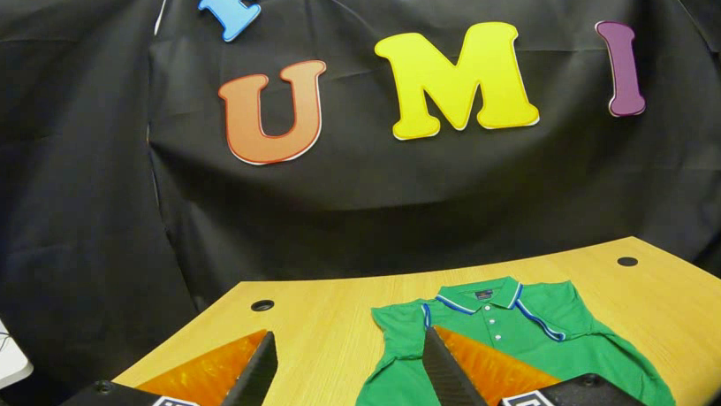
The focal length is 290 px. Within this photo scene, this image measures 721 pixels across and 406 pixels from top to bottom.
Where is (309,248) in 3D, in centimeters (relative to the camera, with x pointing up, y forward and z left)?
(-13.4, 72.9, 13.4)

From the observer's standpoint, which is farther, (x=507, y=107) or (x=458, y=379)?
(x=507, y=107)

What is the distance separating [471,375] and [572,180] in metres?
0.735

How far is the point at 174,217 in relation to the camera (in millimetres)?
779

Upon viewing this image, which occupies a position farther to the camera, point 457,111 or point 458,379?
point 457,111

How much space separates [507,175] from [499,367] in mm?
629

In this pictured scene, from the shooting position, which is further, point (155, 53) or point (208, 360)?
point (155, 53)

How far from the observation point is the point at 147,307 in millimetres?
641

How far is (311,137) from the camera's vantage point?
68.9 cm

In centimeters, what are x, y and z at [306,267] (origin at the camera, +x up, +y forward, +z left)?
(-19.7, 73.9, 14.8)

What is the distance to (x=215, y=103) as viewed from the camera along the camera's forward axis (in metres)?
0.717

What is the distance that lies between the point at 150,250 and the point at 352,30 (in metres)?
0.933

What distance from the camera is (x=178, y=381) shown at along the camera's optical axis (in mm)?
67

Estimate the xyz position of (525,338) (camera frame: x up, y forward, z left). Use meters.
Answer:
(-0.234, 0.340, -0.259)

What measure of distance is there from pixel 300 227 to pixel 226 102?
0.471 m

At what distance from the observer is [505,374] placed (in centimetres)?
7.7

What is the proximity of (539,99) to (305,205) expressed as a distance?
666mm

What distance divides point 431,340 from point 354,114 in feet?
2.082

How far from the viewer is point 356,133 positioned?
2.193ft

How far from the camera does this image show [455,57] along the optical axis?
0.581 meters

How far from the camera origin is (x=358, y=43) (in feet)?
2.044
